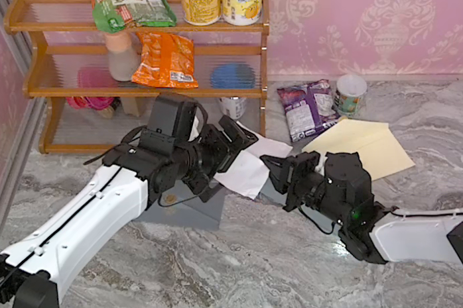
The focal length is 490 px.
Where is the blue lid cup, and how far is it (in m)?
(229, 76), 1.080 m
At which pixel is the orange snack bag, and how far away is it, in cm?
(166, 60), 100.4 cm
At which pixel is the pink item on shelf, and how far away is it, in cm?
(89, 76), 104.9 cm
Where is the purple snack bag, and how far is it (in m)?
(310, 108), 1.117 m
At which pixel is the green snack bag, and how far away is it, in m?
(118, 10), 0.884 m
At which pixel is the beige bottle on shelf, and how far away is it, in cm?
(122, 58), 97.8 cm
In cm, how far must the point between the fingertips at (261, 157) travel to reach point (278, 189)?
8.4
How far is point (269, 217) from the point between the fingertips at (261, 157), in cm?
15.2
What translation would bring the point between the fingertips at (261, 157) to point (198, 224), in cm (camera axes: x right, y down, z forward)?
-12.4, 13.6, 7.0
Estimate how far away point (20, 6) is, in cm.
94.3
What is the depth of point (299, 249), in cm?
94.6
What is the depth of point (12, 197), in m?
1.041
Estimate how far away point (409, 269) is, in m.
0.921
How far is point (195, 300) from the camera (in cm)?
88.4
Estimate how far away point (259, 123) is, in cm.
110.8
